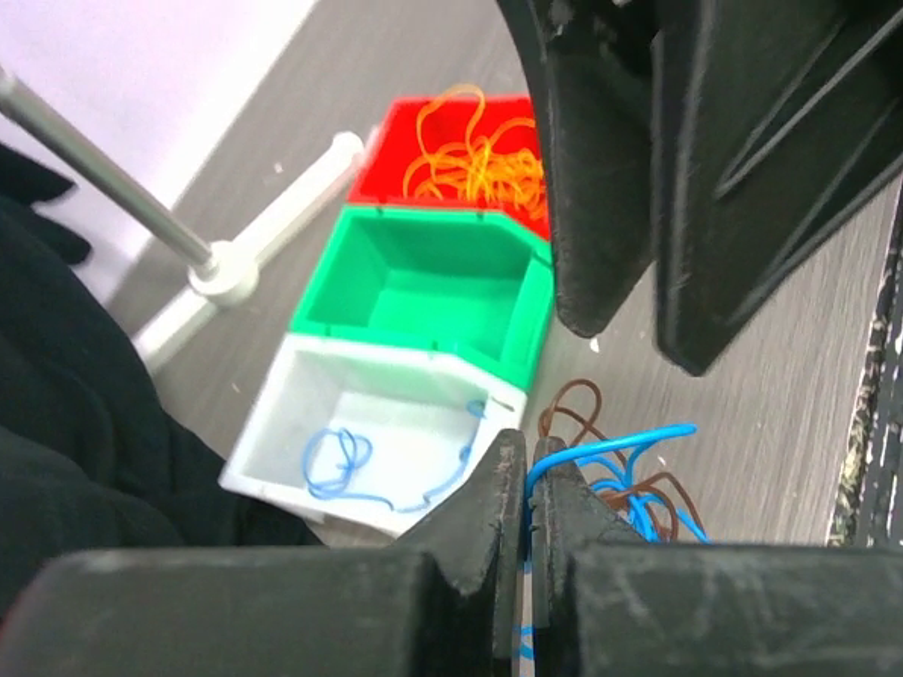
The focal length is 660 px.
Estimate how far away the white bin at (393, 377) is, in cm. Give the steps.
Real size: about 11.9 cm
Edge pixels: (344, 518), (407, 349)
Size in the image = sqrt((407 - 344)^2 + (518 - 349)^2) = 180 px
Depth = focal length * real size / size in the image = 660 * 11.9 / 180 = 43.6 cm
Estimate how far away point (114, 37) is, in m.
0.641
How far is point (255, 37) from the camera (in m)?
0.784
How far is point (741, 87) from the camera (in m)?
0.117
